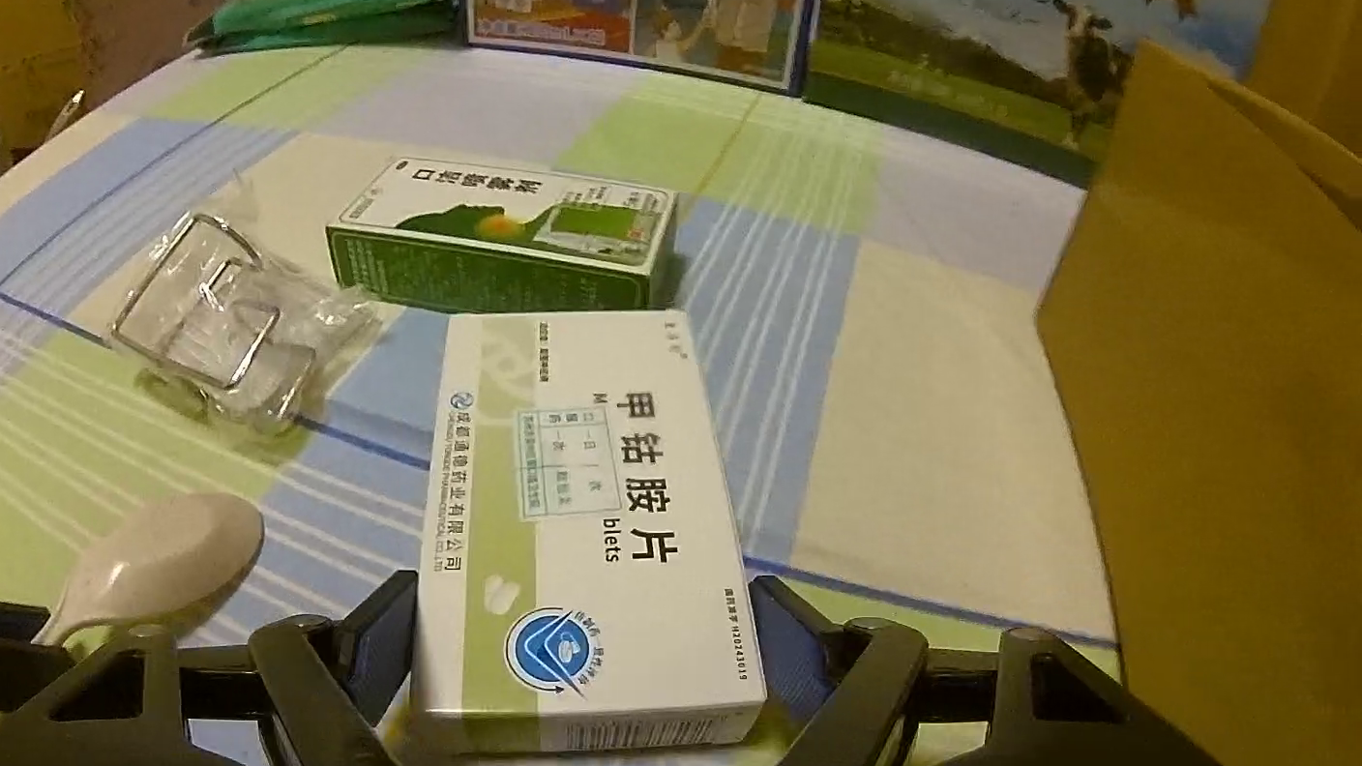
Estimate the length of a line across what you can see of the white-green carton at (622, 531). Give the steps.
Physical size ≈ 6.4 cm
Endpoints: (423, 535), (734, 529)
Size in the image = √((734 − 423)² + (535 − 529)²) = 311 px
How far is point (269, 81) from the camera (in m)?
0.409
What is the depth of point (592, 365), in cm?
17.9
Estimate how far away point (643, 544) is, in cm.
14.4
